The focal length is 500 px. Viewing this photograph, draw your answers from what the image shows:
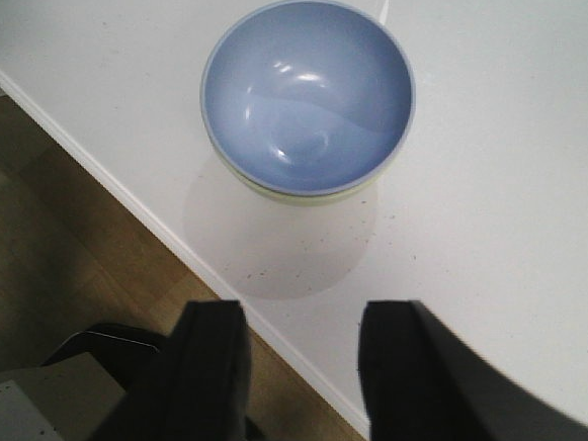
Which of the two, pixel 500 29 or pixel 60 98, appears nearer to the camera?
pixel 60 98

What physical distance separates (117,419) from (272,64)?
30.5 cm

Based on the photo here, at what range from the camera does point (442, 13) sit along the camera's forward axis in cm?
42.9

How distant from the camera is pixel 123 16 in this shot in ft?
1.390

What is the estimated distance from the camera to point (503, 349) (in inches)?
13.05

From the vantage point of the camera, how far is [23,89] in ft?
1.305

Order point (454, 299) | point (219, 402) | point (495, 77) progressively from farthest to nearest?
point (495, 77) > point (454, 299) > point (219, 402)

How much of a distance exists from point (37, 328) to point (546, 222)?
105.8 cm

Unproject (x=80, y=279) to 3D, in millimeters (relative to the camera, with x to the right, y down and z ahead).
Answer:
(-478, 132, 1126)

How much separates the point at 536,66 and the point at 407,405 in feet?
1.319

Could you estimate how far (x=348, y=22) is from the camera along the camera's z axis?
1.062 ft

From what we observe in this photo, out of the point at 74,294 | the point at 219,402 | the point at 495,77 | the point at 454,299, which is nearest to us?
the point at 219,402

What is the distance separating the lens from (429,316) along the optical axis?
0.101m

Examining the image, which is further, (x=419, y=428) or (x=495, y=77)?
(x=495, y=77)

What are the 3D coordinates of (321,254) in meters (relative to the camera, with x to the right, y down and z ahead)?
(0.019, 0.024, 0.353)

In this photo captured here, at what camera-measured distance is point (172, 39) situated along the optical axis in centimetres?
41.6

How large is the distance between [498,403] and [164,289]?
109.8 cm

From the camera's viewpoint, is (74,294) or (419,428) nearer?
(419,428)

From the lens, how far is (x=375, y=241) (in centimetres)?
35.6

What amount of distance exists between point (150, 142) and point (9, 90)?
4.99 inches

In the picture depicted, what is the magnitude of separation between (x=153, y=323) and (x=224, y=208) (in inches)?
31.72

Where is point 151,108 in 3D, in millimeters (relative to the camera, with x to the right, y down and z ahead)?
(-113, -88, 392)

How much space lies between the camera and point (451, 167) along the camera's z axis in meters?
0.377
